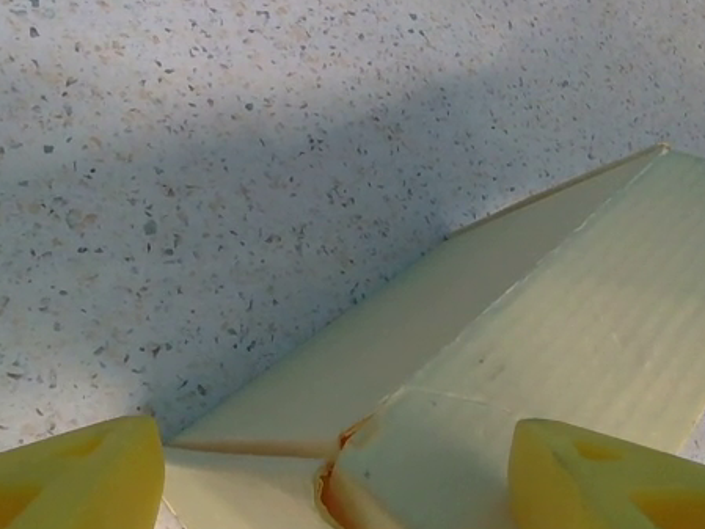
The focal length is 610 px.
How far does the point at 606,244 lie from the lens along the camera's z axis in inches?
5.84

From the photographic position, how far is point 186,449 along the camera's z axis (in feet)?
0.52

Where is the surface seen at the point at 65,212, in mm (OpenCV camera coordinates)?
(-88, -16, 182)

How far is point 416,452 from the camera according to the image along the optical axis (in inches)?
3.98

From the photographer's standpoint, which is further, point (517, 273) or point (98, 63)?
point (98, 63)

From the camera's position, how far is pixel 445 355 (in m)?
0.12

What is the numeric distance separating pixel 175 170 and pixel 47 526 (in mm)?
157

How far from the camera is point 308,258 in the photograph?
226 millimetres

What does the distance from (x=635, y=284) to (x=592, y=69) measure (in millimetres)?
270

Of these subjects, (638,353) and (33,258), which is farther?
(33,258)

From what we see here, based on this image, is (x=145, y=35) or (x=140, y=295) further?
(x=145, y=35)

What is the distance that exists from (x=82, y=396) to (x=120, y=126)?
0.285 ft

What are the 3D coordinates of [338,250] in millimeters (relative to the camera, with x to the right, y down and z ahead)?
(-6, -6, 234)

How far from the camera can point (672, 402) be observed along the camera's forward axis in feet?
0.40

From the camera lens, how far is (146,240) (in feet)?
0.64

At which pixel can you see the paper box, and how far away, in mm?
(578, 321), 130 mm

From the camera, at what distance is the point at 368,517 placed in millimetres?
98

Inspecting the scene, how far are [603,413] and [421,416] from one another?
0.119 ft
